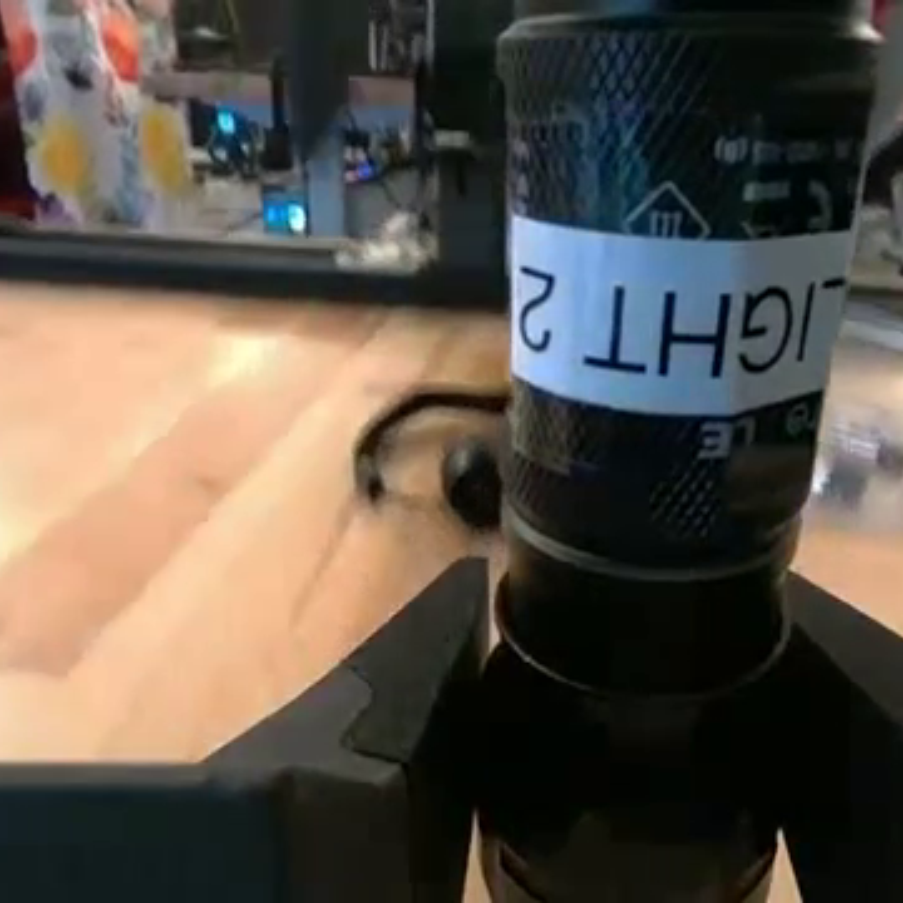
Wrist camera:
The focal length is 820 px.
How much distance separates the camera from the black flashlight near (668,377)? Close to 6.4 centimetres.
In the wrist image, what vertical offset does the black flashlight near (668,377) have from the end effector's pointing axis? Go 3.9 centimetres up.
